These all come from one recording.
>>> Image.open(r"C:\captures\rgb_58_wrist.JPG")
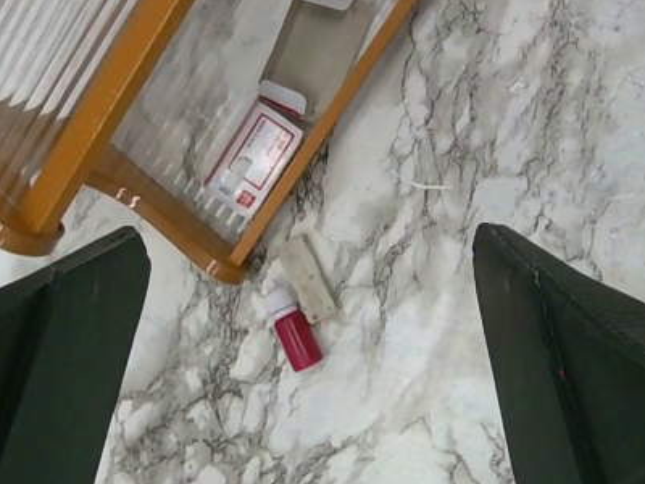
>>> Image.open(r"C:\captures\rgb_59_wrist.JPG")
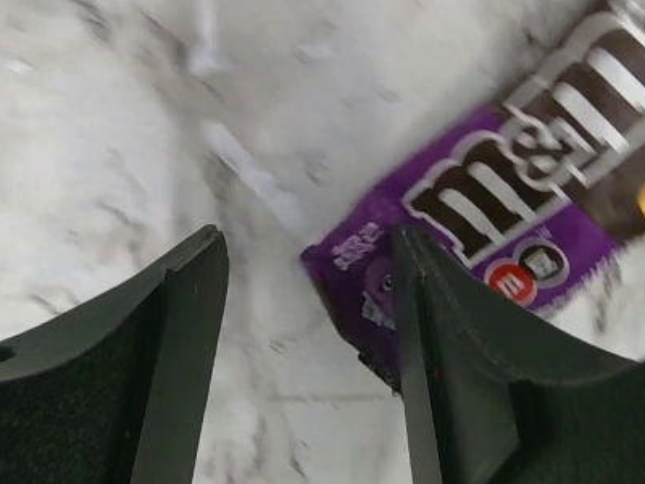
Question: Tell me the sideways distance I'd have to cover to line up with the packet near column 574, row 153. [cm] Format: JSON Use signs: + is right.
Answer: {"right_cm": 5.6}

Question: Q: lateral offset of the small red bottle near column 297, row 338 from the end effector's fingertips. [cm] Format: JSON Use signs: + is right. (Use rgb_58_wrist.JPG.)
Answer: {"right_cm": -1.8}

